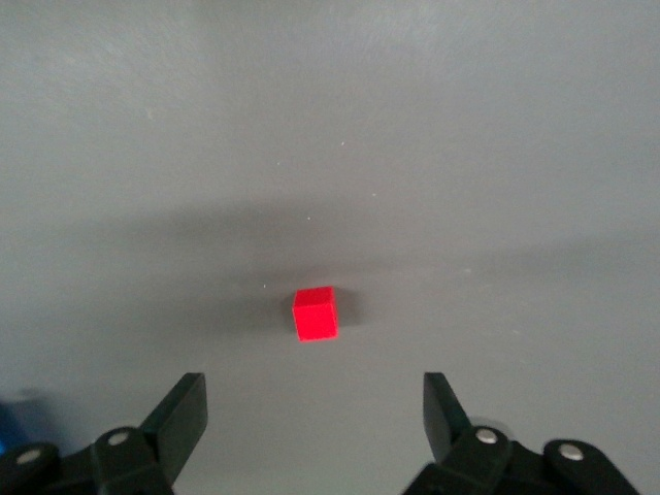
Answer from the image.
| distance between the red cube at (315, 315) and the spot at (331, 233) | 0.073m |
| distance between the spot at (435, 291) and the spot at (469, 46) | 0.209m |
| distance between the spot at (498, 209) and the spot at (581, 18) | 0.155m |
